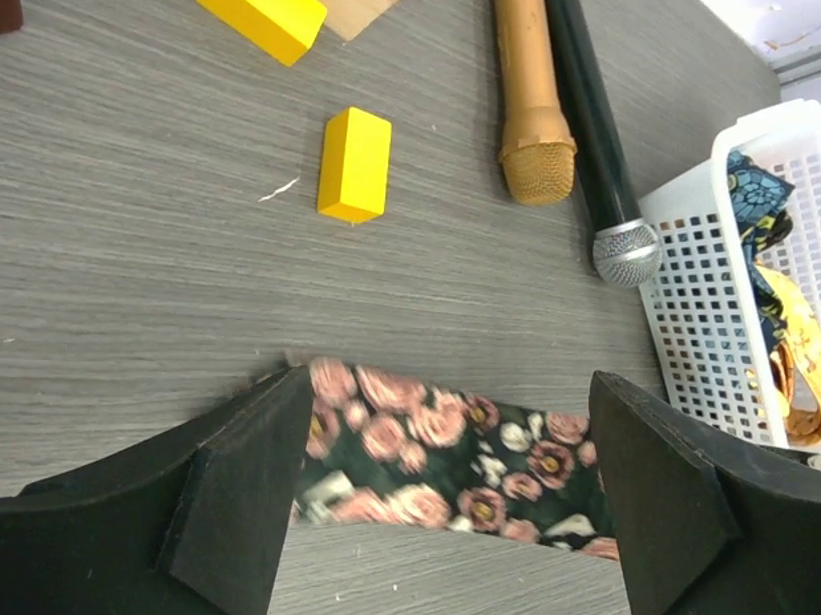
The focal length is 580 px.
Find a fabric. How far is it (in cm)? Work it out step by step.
Location: (428, 457)
Opposite edges: (455, 529), (472, 394)
Span in pixels = √((472 − 455)² + (529 − 394)²) = 136 px
Real span ≈ 7.2 cm
Depth = focal length × real span / span in pixels = 580 × 7.2 / 136 = 30.7 cm
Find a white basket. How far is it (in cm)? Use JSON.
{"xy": [699, 299], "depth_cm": 42.1}
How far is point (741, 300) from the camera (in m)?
0.380
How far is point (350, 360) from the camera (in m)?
0.298
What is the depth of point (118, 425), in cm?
22.7
